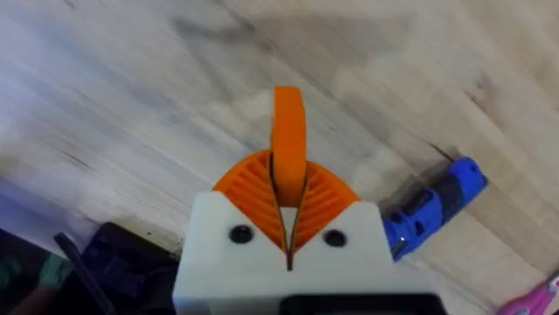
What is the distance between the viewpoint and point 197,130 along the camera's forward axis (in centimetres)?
32.0

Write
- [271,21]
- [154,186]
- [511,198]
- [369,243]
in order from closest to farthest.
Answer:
[369,243]
[271,21]
[154,186]
[511,198]

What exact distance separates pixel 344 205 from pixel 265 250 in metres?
0.042

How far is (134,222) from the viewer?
0.349 metres

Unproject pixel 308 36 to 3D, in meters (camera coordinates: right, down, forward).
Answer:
(0.024, -0.109, 0.297)

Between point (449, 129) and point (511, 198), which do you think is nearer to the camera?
point (449, 129)

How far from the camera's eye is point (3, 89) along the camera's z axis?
0.285 metres

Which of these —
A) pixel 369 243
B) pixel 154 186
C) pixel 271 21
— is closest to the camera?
pixel 369 243

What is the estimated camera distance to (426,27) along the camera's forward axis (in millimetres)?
305

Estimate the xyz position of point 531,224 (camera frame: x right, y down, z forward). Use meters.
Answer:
(0.323, 0.093, 0.416)

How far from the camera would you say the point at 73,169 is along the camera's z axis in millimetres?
320

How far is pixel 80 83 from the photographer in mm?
291

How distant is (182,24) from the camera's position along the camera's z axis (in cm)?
28.1

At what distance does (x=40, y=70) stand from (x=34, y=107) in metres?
0.036

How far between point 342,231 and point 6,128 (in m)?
0.337

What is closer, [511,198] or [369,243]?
[369,243]

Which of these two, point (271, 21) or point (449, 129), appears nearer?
point (271, 21)

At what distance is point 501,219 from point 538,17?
0.239 meters

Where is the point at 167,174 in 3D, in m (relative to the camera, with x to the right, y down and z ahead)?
(-0.121, 0.022, 0.333)

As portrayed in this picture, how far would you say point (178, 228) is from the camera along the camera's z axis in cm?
35.8

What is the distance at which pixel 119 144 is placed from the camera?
1.036 feet

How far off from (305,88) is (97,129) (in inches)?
8.09

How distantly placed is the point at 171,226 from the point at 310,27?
255 millimetres
